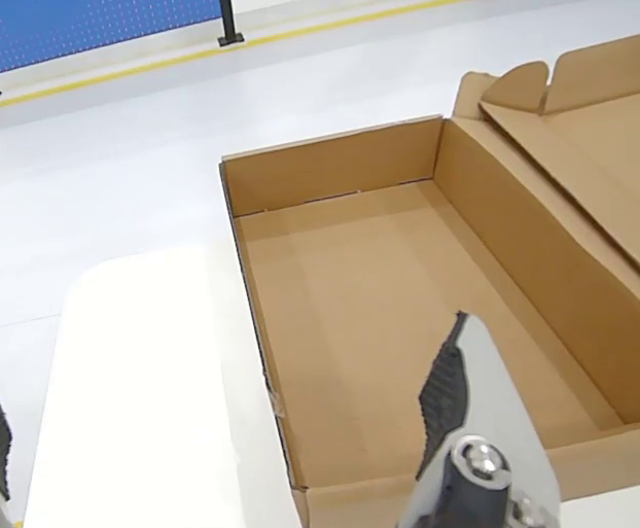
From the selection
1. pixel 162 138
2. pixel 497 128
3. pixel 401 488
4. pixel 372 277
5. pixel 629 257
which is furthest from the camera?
pixel 162 138

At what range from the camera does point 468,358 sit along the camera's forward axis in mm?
117

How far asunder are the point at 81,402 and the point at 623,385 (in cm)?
35.4

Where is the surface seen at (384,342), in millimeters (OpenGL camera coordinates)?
(46, -57, -380)

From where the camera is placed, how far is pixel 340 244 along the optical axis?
18.08 inches

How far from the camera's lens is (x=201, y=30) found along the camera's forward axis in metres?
2.853

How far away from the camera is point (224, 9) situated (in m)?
2.698

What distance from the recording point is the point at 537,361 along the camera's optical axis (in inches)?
14.60

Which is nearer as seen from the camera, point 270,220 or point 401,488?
point 401,488

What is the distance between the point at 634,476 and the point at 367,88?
7.014 feet

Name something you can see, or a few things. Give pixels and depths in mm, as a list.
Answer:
- white table (150,446): 315 mm

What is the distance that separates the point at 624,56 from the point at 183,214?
4.445 ft

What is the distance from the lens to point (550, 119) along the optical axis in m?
0.514

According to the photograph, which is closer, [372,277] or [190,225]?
[372,277]

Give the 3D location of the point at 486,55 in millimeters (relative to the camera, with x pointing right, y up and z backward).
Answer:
(704, 903, -2383)

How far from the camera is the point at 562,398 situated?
35.0 cm

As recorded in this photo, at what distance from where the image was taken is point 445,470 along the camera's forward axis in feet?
0.298

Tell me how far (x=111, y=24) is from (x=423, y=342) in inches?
115.28
